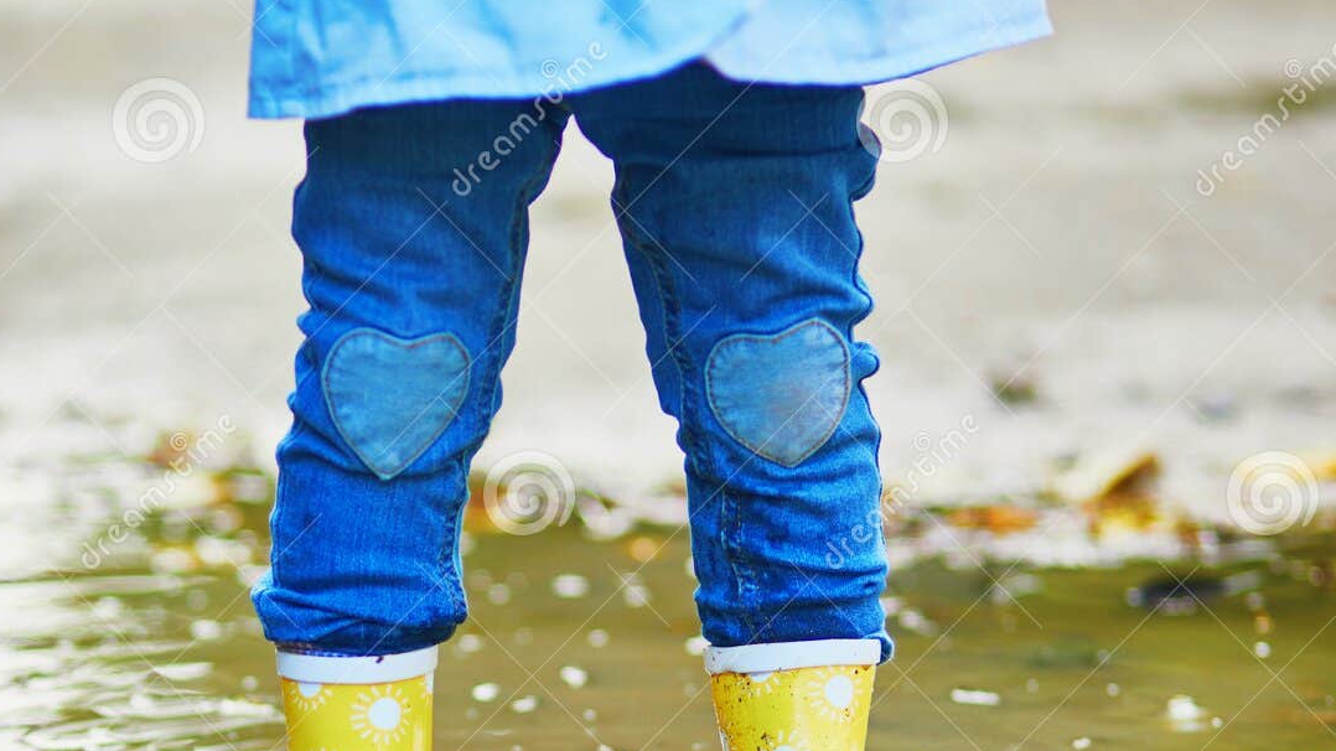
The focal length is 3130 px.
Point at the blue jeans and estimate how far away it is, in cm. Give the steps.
Pixel: (702, 314)
Edges: (291, 408), (863, 289)
Span in the image = sqrt((863 - 291)**2 + (408 - 289)**2) = 584 px
Actual span ~ 31.9 cm
Distance = focal length * actual span / span in the image = 3130 * 31.9 / 584 = 171.0 cm
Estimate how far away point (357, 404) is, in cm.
168.1
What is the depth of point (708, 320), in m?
1.727
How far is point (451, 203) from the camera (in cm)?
167.9
